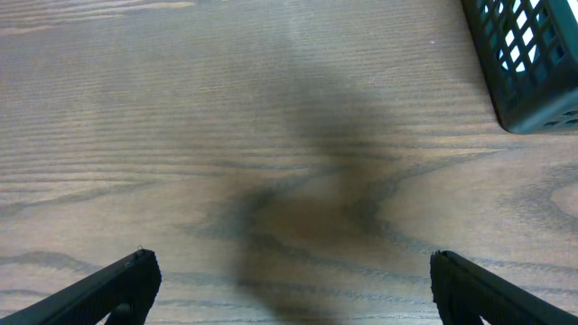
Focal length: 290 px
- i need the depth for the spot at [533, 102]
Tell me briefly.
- About 0.172 m from the camera.
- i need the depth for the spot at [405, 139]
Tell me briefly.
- About 0.213 m from the camera.
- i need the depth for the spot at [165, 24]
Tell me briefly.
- About 0.283 m from the camera.
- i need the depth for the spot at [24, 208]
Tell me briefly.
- About 0.237 m from the camera.
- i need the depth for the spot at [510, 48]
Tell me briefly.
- About 0.188 m from the camera.
